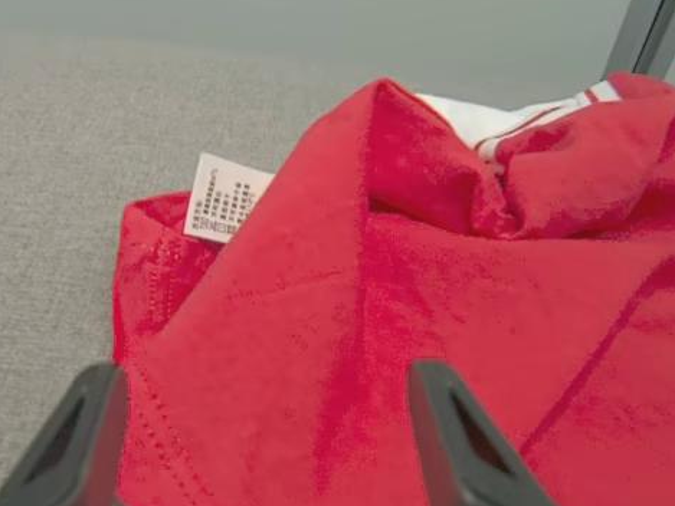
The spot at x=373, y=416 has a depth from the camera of 0.17m.
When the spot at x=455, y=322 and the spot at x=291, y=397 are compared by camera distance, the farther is the spot at x=455, y=322.
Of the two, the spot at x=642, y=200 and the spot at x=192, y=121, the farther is the spot at x=192, y=121.
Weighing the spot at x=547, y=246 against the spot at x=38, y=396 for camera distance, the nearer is the spot at x=38, y=396.
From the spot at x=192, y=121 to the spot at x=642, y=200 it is 0.19m.
